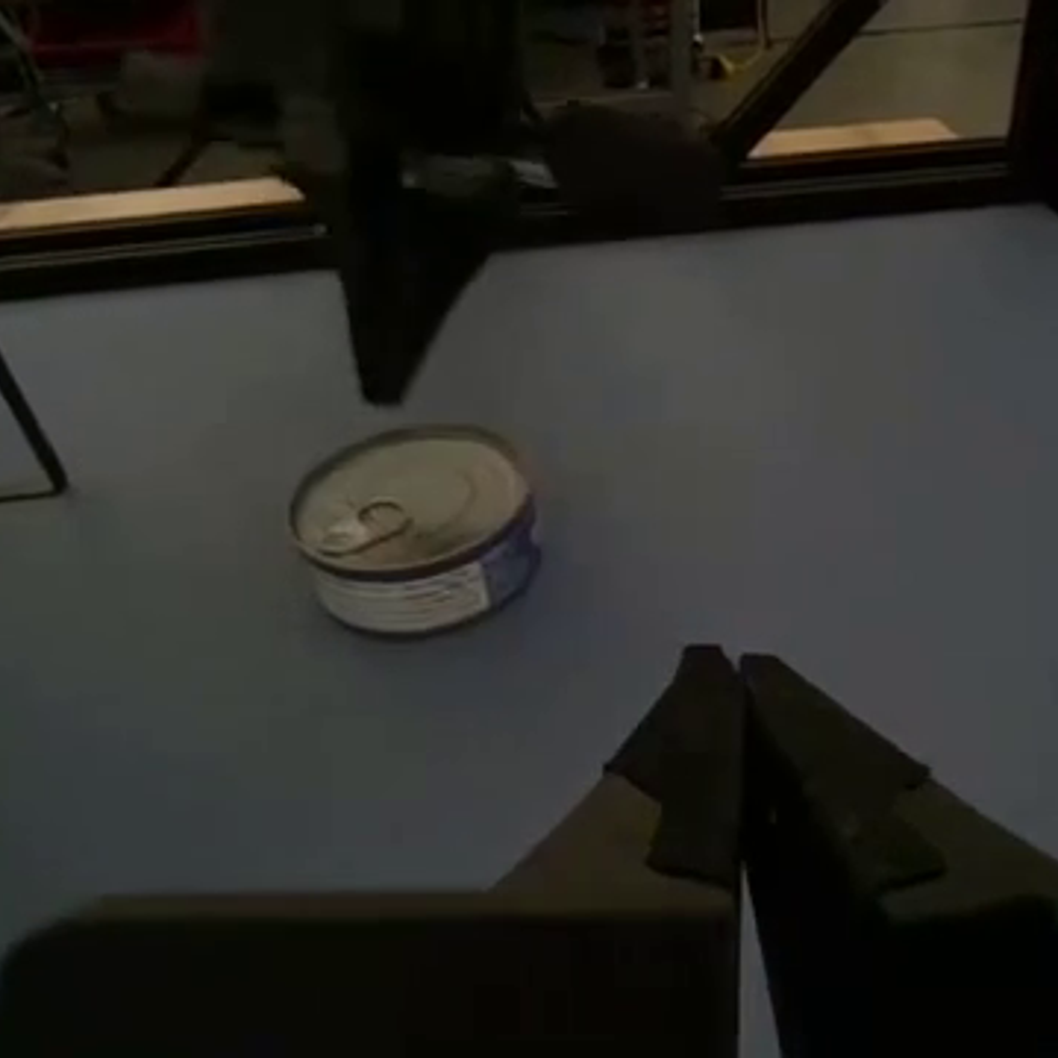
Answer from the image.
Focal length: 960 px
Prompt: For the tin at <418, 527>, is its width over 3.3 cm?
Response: Yep.

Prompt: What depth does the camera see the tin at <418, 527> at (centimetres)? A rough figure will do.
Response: 32 cm.

